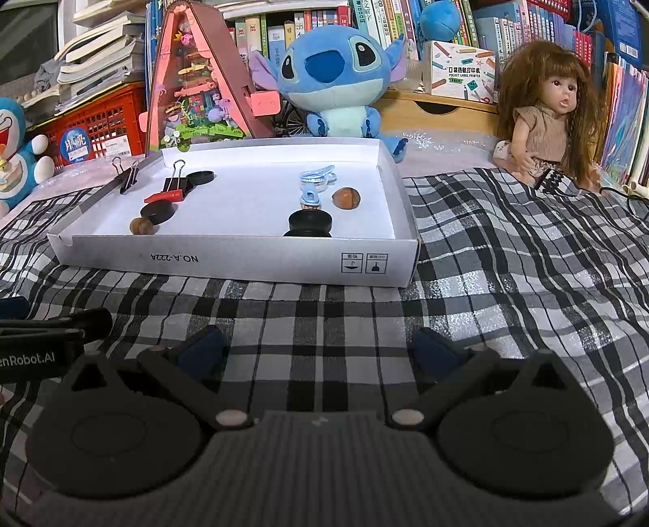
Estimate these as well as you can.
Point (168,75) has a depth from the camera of 310 millimetres.
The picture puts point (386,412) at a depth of 118 millimetres.
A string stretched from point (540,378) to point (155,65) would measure 458 millimetres.
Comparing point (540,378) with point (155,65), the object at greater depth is point (155,65).
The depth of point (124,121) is 412 millimetres.
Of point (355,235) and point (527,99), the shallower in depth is point (355,235).
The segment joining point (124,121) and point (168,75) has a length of 177 millimetres.
